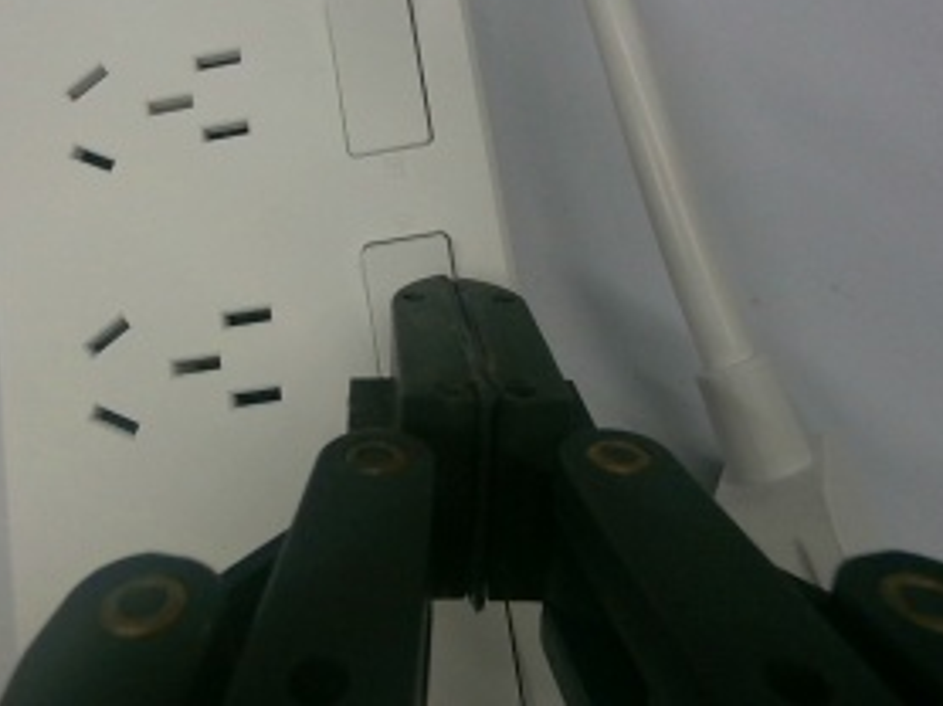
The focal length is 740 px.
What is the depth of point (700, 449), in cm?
12.8
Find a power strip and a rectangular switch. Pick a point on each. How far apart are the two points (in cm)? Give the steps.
Power strip: at (239, 154), depth ≈ 12.1 cm
Rectangular switch: at (368, 8), depth ≈ 12.1 cm
Difference across the image ≈ 3.2 cm
Depth difference = 12.1 − 12.1 = 0.0 cm
Distance = √(difference across the image² + depth difference²) = √(3.2² + 0.0²) = 3.2 cm
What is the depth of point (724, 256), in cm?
13.3
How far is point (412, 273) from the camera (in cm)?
11.5
